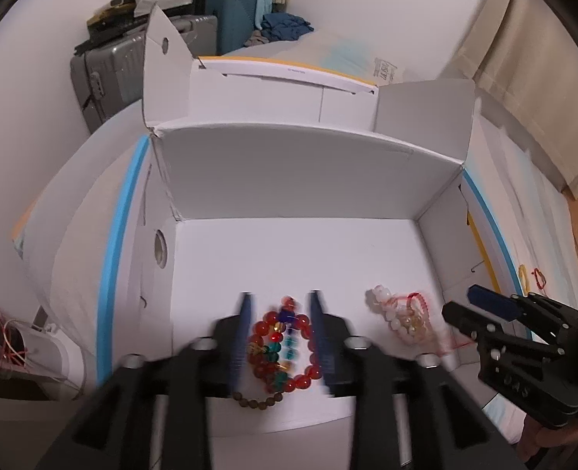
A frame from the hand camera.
How far from the camera would you say pixel (456, 359) is? I need it in mm. Leave out the unit. Answer: 219
please estimate depth for pixel (326, 211)
I need it in mm. Leave out the unit. Answer: 275
what is distance of pixel (454, 286) to the camera
I need it in mm. Leave out the unit. Answer: 246
Tell me how far into the scene pixel (332, 219) sits, measured from the camera. I need it in mm. Leave out the unit. Answer: 287
